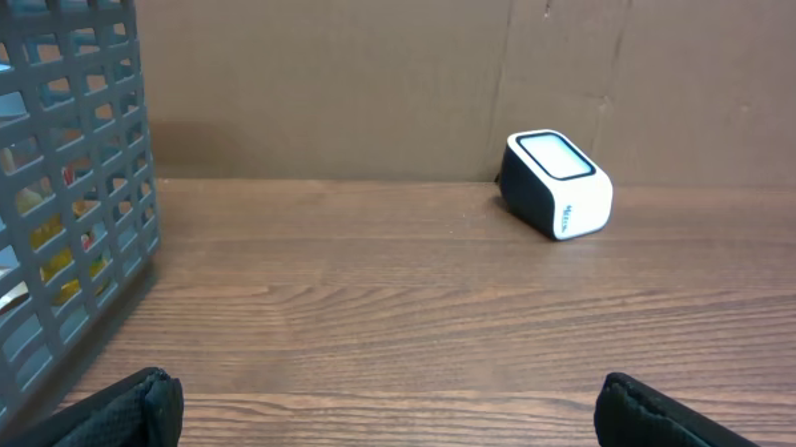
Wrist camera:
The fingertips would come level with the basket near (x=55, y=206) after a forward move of 15.5 centimetres.
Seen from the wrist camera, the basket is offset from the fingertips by 18.4 centimetres to the left.
